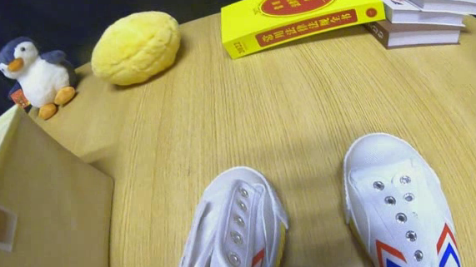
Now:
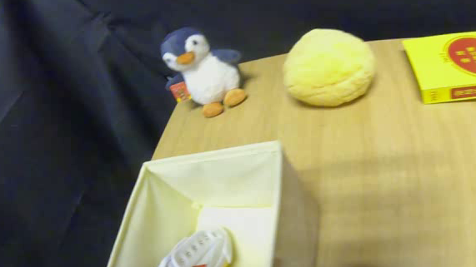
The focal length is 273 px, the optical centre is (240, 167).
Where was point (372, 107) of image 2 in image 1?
[178, 74]
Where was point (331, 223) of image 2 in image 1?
[124, 196]
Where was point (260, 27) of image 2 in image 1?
[100, 26]
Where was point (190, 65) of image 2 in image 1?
[20, 71]
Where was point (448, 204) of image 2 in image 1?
[251, 152]
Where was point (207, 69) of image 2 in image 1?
[37, 72]
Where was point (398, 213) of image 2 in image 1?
[190, 172]
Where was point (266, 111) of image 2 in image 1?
[89, 102]
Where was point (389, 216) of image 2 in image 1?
[180, 178]
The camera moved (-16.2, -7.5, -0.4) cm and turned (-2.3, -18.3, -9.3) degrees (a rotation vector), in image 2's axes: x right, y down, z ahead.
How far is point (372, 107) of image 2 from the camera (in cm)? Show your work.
In image 1: (178, 74)
Lens distortion: too large to triangulate
Depth by eye ≈ 41.5 cm
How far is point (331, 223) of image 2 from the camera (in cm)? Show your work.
In image 1: (124, 196)
Lens distortion: too large to triangulate
Depth by eye ≈ 34.5 cm
